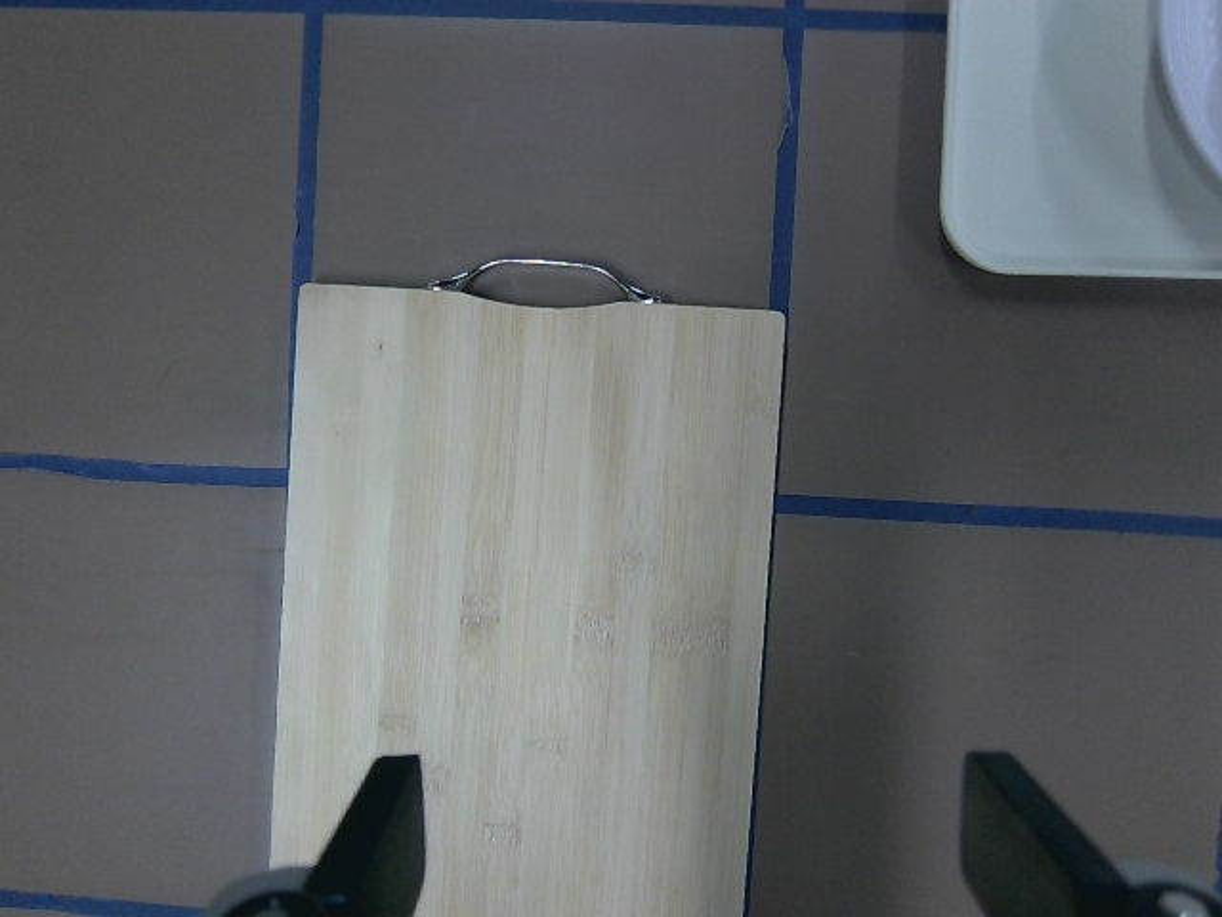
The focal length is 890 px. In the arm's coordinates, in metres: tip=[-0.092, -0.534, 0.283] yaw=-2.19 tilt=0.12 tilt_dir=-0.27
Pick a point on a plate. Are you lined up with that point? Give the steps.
Plate: at (1186, 81)
Going straight down, the gripper lands at: (670, 577)
Offset right in the image ≈ 0.254 m
Offset up in the image ≈ 0.236 m
Image right, in the arm's axes = (cos(yaw), sin(yaw)) = (cos(-2.19), sin(-2.19)) = (-0.580, -0.814)
Image up, in the arm's axes = (-sin(yaw), cos(yaw)) = (0.814, -0.580)
Move = offset right * image right + offset up * image up = 0.254 * (-0.580, -0.814) + 0.236 * (0.814, -0.580) = (0.045, -0.344) m
New position = tip + move = (-0.092, -0.534) + (0.045, -0.344) = (-0.047, -0.878) m
Distance to move = sqrt(0.045^2 + (-0.344)^2) = 0.347 m
Lined up (within 0.02 m)? 0.347 >= 0.02, so no
